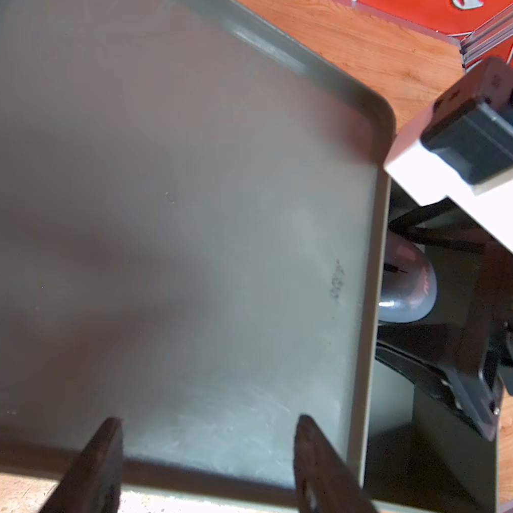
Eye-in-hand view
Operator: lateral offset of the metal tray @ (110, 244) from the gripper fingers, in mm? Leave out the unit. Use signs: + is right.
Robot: -37
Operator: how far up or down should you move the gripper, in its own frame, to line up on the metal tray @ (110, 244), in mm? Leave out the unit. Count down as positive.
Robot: -29
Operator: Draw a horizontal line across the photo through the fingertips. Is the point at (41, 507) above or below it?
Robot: below
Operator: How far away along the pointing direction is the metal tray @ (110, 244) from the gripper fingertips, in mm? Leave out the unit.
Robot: 54
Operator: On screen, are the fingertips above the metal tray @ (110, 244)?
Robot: no
